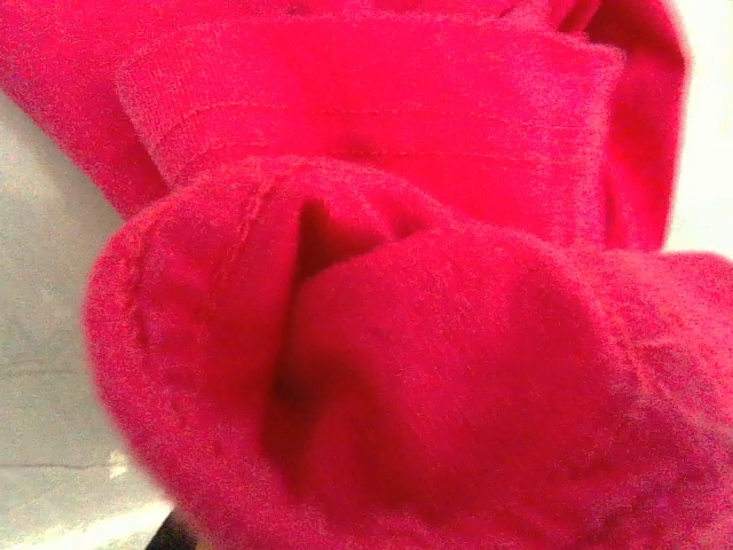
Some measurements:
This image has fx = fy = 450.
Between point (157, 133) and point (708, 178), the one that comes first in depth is point (157, 133).
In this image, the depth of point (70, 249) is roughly 107 mm.
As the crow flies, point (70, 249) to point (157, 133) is 35 mm.
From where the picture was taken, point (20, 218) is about 101 mm away.
